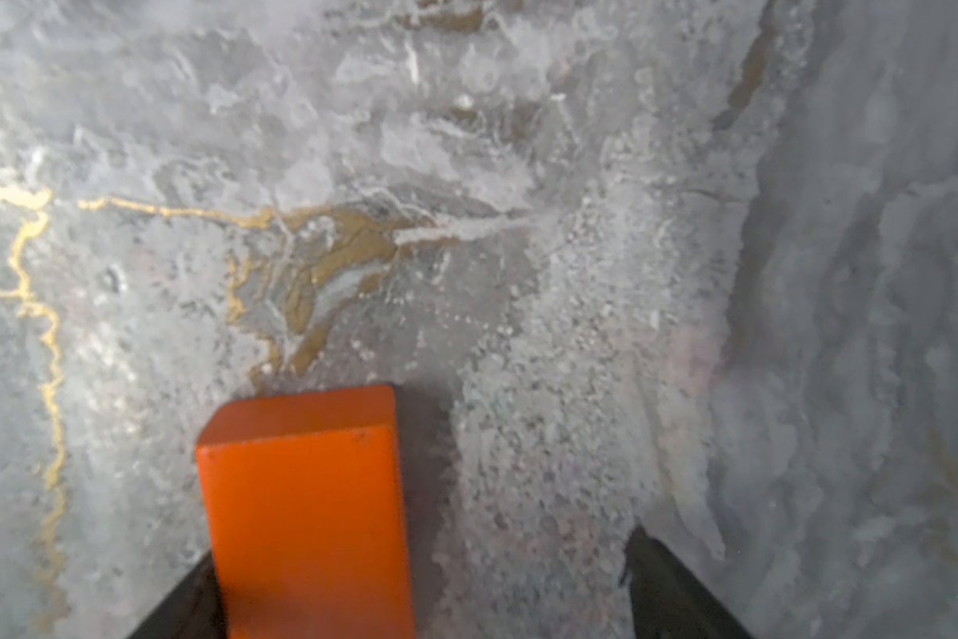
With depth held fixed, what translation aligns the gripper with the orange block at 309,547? 1.9 centimetres left and 2.2 centimetres up
